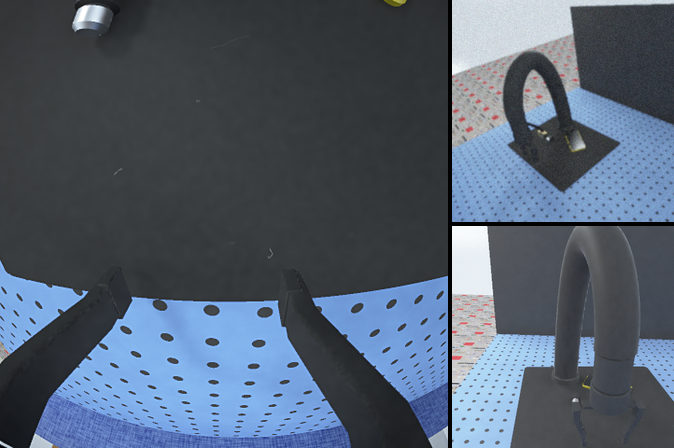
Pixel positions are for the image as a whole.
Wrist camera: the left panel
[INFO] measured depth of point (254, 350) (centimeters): 14.9
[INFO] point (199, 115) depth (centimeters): 8.9
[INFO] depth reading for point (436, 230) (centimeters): 10.2
